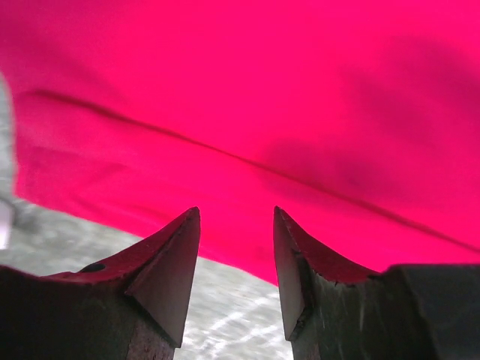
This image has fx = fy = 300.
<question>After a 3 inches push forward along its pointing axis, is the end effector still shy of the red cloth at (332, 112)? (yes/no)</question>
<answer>No</answer>
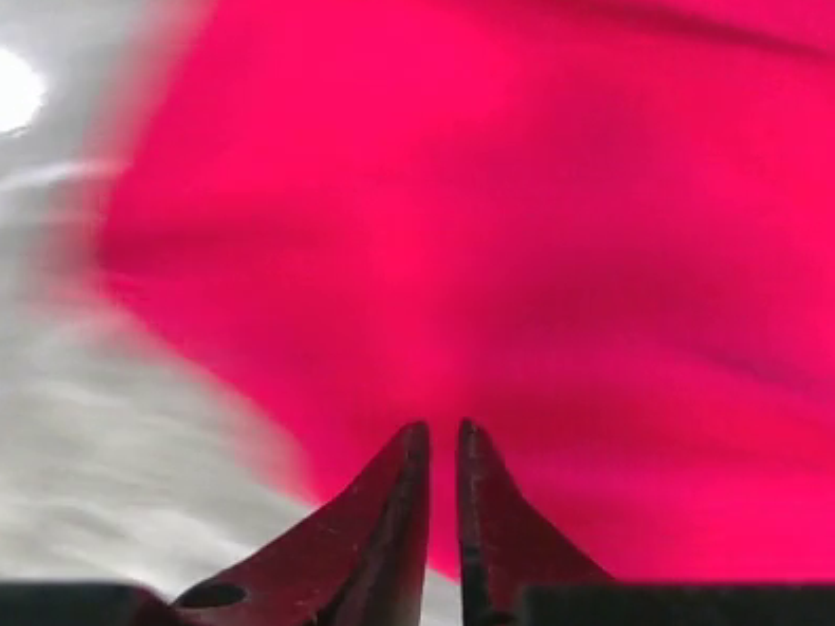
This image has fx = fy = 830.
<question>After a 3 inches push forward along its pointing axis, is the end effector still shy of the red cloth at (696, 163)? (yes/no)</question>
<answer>No</answer>
